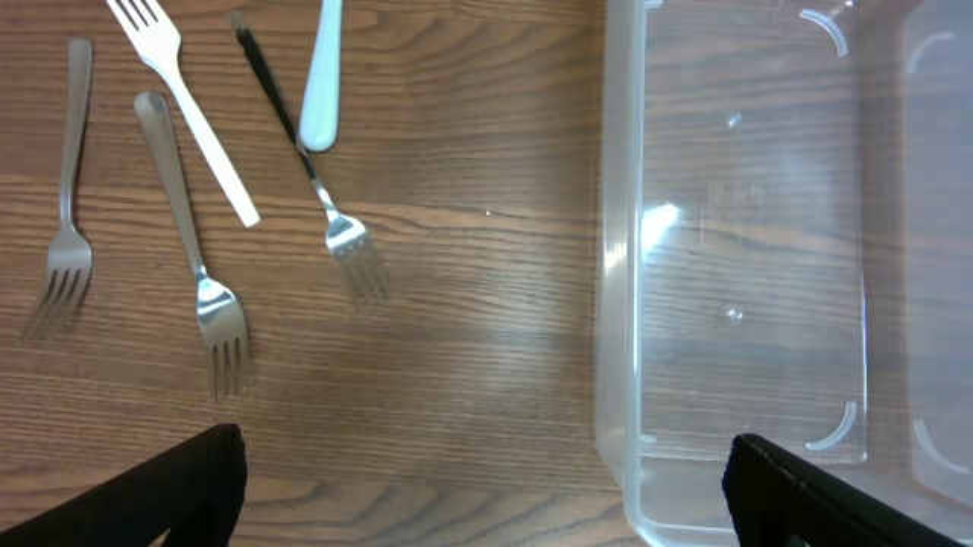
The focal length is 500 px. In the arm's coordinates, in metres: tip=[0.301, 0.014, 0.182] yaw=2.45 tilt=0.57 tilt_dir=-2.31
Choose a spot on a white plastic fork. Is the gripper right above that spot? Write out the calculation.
White plastic fork: pixel (154, 52)
Going straight down, the gripper lands at: (475, 372)
Error right in the picture ≈ -0.198 m
Error up in the picture ≈ 0.191 m
Picture right, in the arm's axes = (cos(yaw), sin(yaw)) = (cos(2.45), sin(2.45)) = (-0.770, 0.638)
Picture up, in the arm's axes = (-sin(yaw), cos(yaw)) = (-0.638, -0.770)
Move = error right * picture right + error up * picture up = -0.198 * (-0.770, 0.638) + 0.191 * (-0.638, -0.770) = (0.031, -0.273) m
Target = tip + move = (0.301, 0.014) + (0.031, -0.273) = (0.332, -0.259) m
Length of the move = sqrt(0.031^2 + (-0.273)^2) = 0.275 m
Lined up (within 0.02 m)? 0.275 >= 0.02, so no
